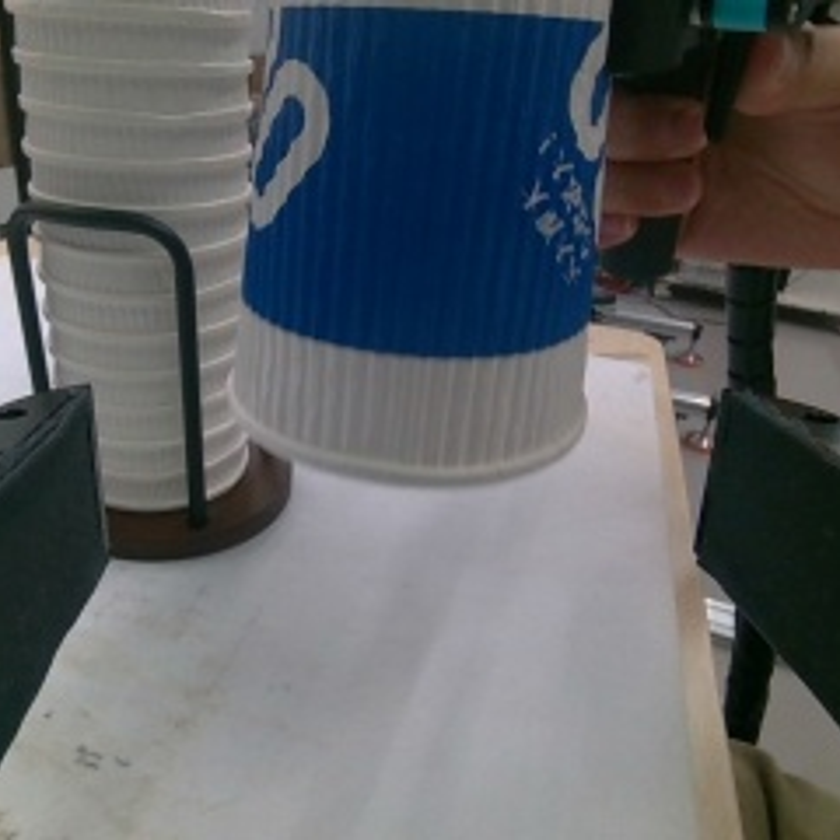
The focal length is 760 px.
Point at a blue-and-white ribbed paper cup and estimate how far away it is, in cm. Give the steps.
Location: (421, 253)
Edges: (252, 219), (598, 248)
Apparent span = √((598 − 252)² + (248 − 219)²) = 347 px
Actual span ≈ 5.8 cm
Distance from the camera = focal length × actual span ÷ apparent span = 760 × 5.8 ÷ 347 = 12.7 cm
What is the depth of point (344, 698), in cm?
23.7
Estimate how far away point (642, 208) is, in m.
0.209
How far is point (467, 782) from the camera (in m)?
0.213
